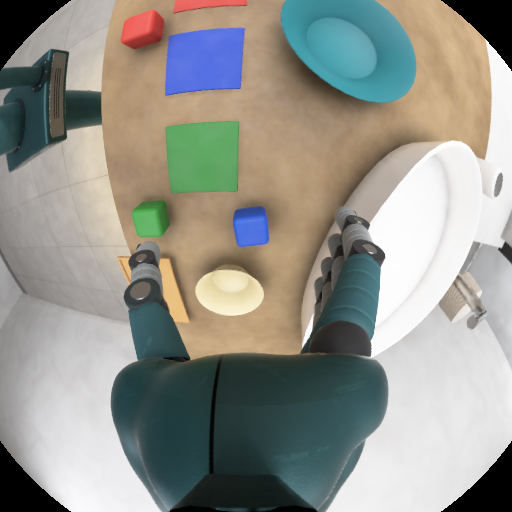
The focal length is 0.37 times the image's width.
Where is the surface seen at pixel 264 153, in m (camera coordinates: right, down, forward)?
(0.012, -0.150, 0.251)

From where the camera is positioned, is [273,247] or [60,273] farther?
[60,273]

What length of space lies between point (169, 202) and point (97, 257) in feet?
5.704

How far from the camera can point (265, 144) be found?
0.796ft

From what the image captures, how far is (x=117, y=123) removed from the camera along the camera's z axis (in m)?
0.193

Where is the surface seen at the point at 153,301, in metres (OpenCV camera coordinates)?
(-0.053, 0.024, 0.088)

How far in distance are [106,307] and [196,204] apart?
247.8cm

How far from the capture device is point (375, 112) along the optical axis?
0.200 meters

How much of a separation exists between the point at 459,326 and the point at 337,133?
249.9cm

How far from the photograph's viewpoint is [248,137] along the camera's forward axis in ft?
0.772

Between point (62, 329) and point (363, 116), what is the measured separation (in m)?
3.588

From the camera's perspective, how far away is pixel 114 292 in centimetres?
165.7

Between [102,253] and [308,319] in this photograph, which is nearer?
[308,319]

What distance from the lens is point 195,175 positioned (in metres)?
0.263

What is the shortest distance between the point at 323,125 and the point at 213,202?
0.212m

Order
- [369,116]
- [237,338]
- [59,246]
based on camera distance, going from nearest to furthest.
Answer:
[369,116] → [237,338] → [59,246]

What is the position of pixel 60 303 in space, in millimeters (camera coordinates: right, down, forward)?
(-3209, 780, 1865)

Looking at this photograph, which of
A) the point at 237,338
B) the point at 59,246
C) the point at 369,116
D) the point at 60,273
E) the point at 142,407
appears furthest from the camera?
the point at 60,273

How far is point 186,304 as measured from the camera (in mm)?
447

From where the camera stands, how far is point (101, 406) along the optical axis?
1060 mm

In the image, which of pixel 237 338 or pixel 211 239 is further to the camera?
pixel 237 338

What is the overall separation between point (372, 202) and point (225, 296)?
13.19 inches

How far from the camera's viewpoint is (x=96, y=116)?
0.427 metres
